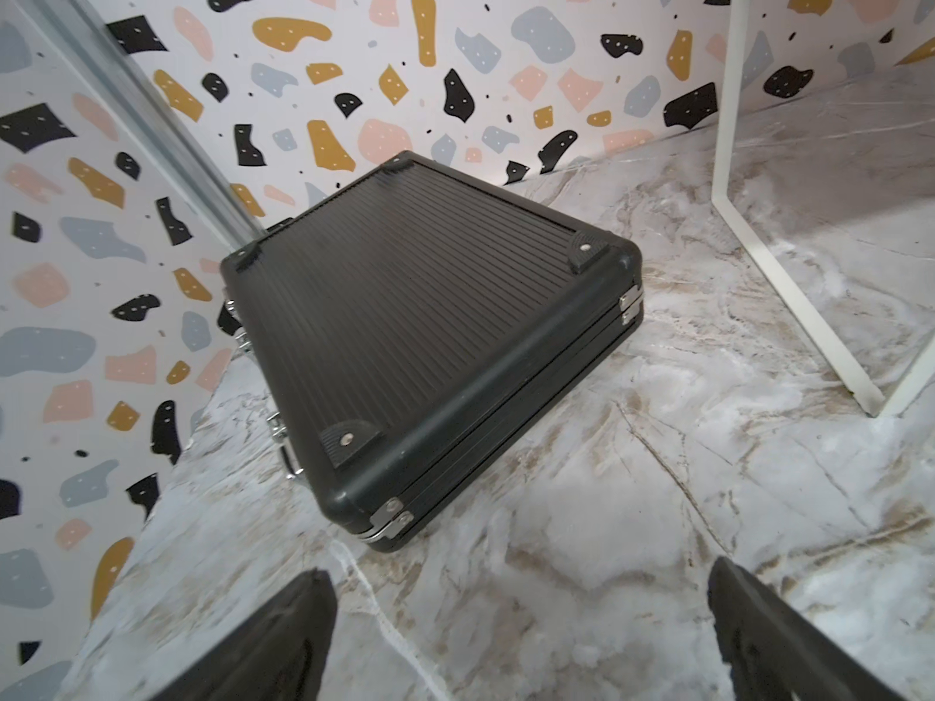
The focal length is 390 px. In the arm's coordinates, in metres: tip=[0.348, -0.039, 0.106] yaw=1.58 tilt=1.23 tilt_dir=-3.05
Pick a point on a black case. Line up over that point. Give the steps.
Black case: pixel (422, 334)
Spot straight below the gripper: (574, 656)
Offset right in the image ≈ -0.061 m
Offset up in the image ≈ 0.129 m
Image right, in the arm's axes = (cos(yaw), sin(yaw)) = (cos(1.58), sin(1.58)) = (-0.009, 1.000)
Image up, in the arm's axes = (-sin(yaw), cos(yaw)) = (-1.000, -0.009)
Move = offset right × image right + offset up × image up = -0.061 × (-0.009, 1.000) + 0.129 × (-1.000, -0.009) = (-0.128, -0.062) m
New position = tip + move = (0.348, -0.039) + (-0.128, -0.062) = (0.220, -0.101) m
Length of the move = √((-0.128)² + (-0.062)²) = 0.142 m
Lined up before the move (within 0.02 m)? 0.142 ≥ 0.02, so no
